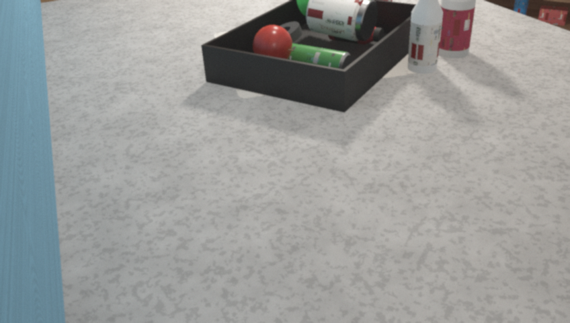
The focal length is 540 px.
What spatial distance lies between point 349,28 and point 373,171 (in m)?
0.425

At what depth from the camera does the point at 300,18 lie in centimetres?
130.1

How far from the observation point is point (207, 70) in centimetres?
104.3

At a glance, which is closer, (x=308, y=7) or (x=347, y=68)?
(x=347, y=68)

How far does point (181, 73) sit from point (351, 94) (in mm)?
375

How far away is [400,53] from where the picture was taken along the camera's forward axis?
3.587 feet

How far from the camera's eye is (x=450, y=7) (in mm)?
1055

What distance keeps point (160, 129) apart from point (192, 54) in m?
0.346

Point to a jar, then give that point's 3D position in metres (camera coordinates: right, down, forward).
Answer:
(343, 18), at (0.116, -0.285, 1.079)

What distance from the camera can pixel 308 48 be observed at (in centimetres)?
103.3

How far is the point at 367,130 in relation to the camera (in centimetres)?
86.5

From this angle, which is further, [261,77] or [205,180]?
[261,77]

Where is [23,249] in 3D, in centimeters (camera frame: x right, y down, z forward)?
(-21.1, 7.1, 43.6)

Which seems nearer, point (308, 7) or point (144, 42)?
point (308, 7)

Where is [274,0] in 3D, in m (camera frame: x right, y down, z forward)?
(-0.029, -0.454, 1.528)

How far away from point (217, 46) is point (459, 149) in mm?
506

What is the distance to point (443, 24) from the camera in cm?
108.1

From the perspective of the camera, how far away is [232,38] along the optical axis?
3.574ft
